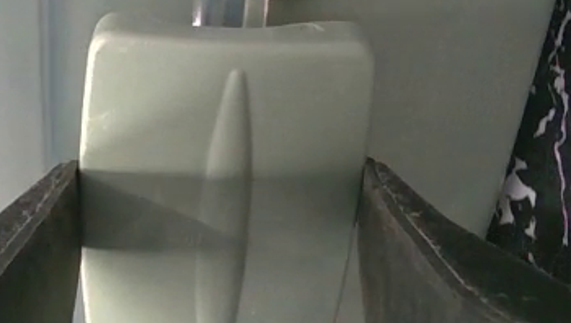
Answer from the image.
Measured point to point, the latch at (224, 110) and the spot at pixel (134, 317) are 5 cm apart.
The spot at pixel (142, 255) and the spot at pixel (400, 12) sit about 9 cm from each other.
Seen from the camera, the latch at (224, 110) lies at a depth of 13 cm.
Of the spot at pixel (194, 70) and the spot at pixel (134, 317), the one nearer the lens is the spot at pixel (194, 70).
